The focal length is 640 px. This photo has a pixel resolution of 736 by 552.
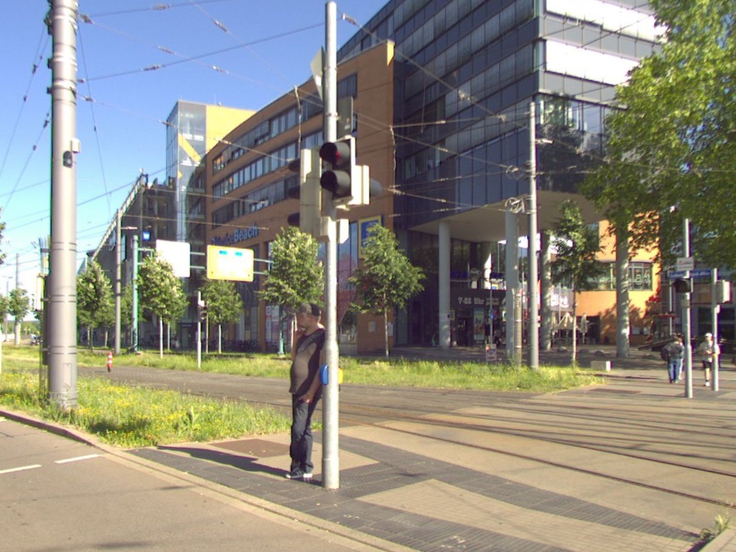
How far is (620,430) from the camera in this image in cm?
1146

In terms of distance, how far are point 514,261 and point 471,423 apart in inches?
1193

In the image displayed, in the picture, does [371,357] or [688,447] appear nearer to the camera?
[688,447]

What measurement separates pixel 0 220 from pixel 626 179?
1153 inches

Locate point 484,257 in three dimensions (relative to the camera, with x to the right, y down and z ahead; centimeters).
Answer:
(1050, -159, 5964)

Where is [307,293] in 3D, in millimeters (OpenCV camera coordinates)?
(-2724, 750, 28352)

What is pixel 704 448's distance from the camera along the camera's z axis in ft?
31.9

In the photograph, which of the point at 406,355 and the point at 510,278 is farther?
the point at 406,355

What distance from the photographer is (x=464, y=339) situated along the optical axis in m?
59.2

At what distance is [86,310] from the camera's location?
142 ft

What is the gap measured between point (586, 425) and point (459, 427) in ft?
7.93

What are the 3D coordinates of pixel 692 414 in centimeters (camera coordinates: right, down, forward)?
(686, 289, 1408)

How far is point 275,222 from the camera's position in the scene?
198ft

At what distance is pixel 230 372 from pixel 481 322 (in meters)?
29.4

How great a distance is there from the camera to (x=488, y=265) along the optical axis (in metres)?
59.5

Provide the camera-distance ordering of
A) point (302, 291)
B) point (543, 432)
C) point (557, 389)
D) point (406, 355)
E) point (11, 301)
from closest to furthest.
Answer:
point (543, 432)
point (557, 389)
point (302, 291)
point (406, 355)
point (11, 301)

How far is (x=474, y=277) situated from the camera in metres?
53.5

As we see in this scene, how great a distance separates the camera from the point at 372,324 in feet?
161

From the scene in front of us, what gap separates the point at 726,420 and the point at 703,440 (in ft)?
11.4

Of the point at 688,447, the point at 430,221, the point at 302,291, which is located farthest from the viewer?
the point at 430,221

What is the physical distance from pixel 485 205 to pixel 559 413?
3034 centimetres

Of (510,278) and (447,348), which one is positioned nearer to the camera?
(510,278)

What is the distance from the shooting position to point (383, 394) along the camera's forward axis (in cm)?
1869
